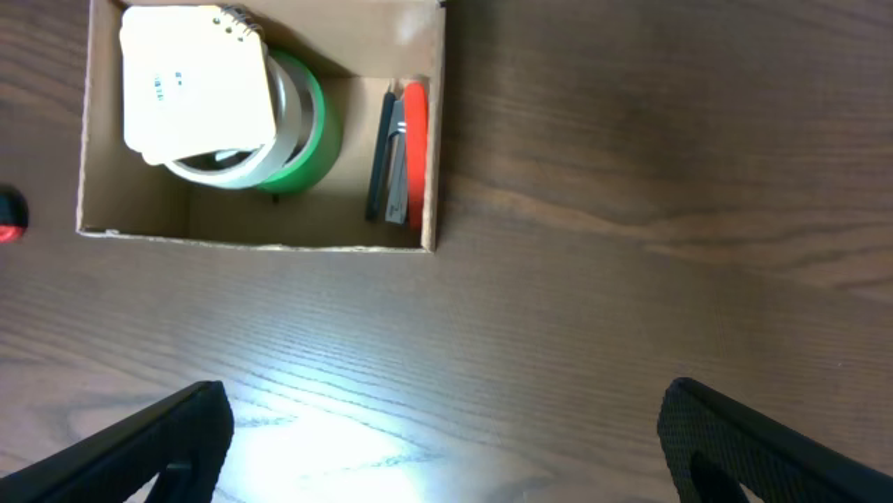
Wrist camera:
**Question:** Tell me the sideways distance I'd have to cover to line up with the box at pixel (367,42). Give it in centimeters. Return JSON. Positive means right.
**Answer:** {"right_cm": -4.9}

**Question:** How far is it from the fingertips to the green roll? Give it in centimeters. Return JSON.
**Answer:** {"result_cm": 24.0}

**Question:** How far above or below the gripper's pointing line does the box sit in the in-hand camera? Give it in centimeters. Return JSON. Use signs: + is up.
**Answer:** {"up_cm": 7.2}

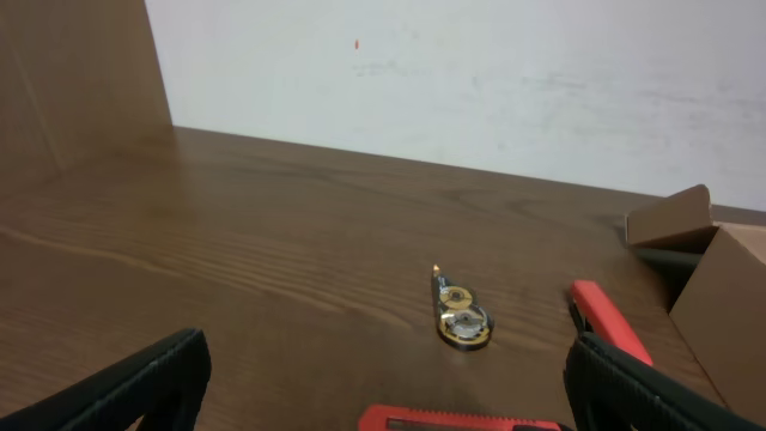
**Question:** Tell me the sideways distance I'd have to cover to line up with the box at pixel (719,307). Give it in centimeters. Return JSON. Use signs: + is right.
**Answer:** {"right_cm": 25.7}

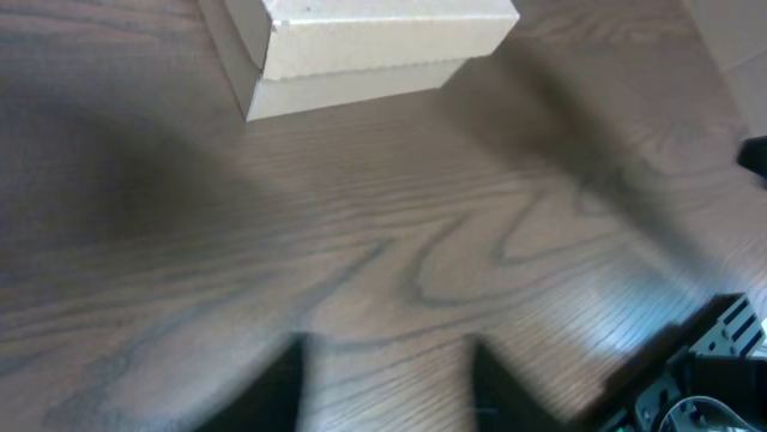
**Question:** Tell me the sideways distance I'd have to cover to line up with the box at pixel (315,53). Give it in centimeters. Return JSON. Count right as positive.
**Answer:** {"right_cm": -4.0}

